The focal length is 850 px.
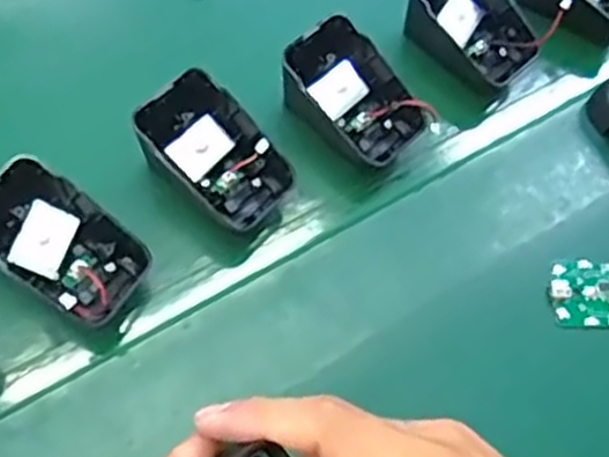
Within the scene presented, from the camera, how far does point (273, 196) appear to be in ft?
1.273

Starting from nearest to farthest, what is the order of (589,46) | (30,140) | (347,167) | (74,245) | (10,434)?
(10,434) → (74,245) → (347,167) → (589,46) → (30,140)

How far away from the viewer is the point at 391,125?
0.411 meters

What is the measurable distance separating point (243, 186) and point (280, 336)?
0.234 feet

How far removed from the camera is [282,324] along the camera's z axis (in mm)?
365

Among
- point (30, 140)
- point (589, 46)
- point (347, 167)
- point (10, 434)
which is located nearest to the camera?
point (10, 434)

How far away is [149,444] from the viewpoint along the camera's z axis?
33.4 cm

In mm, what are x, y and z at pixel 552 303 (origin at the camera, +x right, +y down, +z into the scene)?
(114, 34, 381)

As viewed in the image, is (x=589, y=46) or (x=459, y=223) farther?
(x=589, y=46)

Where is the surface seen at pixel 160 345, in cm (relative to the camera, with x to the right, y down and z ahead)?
(-6.0, 4.9, 35.2)

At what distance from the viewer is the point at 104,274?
36.0 centimetres

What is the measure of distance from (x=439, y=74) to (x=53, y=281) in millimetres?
226

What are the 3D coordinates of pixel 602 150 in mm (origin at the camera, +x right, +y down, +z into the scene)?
(150, -39, 421)

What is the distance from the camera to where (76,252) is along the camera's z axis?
14.28 inches

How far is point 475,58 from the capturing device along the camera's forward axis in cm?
43.3

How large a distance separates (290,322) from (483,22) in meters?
0.193

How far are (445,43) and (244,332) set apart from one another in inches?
7.02

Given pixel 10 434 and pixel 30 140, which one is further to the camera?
pixel 30 140

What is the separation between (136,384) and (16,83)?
0.874 ft

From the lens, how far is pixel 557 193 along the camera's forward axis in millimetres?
406

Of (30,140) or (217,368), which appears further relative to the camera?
(30,140)

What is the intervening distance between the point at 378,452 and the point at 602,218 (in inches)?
7.93

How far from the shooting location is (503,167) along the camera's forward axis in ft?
1.333
